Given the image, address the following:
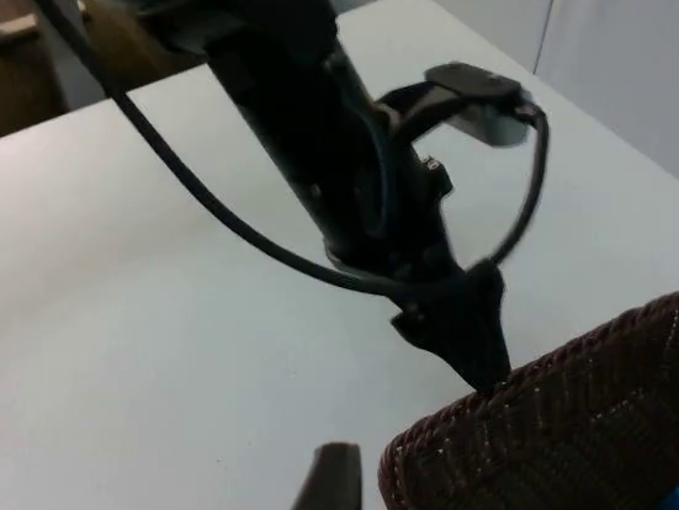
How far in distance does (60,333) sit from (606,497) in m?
0.43

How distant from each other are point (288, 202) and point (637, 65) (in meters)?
0.35

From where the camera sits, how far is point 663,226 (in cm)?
69.0

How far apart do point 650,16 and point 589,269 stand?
231mm

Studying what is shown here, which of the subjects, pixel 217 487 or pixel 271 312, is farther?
pixel 271 312

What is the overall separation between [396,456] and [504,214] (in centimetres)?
31.0

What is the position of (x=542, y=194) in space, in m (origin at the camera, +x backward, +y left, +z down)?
(-0.717, -0.192, -0.057)

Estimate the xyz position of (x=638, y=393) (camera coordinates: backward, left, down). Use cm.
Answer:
(-55.7, -22.1, 10.3)

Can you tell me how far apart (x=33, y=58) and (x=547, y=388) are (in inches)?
80.88

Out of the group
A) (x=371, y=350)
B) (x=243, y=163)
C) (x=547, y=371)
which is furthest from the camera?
(x=243, y=163)

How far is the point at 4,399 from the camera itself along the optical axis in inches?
22.19

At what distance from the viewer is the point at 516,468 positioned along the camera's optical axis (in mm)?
519

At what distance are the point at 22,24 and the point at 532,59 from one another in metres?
1.86

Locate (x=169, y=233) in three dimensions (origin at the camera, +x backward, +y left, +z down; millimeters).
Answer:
(-678, 153, -19)

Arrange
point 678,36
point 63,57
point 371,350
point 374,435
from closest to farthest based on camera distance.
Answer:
point 374,435 < point 371,350 < point 678,36 < point 63,57

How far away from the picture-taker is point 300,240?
2.209 feet

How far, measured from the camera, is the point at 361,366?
1.923 ft

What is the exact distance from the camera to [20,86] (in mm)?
2089

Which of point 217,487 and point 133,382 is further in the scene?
point 133,382

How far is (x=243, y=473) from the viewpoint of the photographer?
0.53 m

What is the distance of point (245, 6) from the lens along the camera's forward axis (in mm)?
300

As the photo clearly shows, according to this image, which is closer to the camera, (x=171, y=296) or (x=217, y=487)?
(x=217, y=487)

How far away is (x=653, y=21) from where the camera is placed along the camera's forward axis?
681 millimetres
